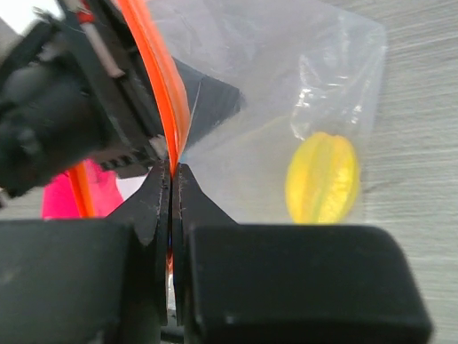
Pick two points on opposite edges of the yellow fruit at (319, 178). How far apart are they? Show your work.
True size ≈ 7.2 cm
Edges: (287, 178), (359, 178)
Size in pixels = 359 - 287 = 72 px
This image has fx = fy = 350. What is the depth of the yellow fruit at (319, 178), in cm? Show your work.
Distance = focal length · true size / size in pixels = 350 · 7.2 / 72 = 35.0 cm
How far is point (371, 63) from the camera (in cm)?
35.3
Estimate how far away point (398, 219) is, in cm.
33.3
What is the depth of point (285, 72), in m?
0.395
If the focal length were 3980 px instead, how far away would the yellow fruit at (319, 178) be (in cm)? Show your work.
Distance = focal length · true size / size in pixels = 3980 · 7.2 / 72 = 398.0 cm
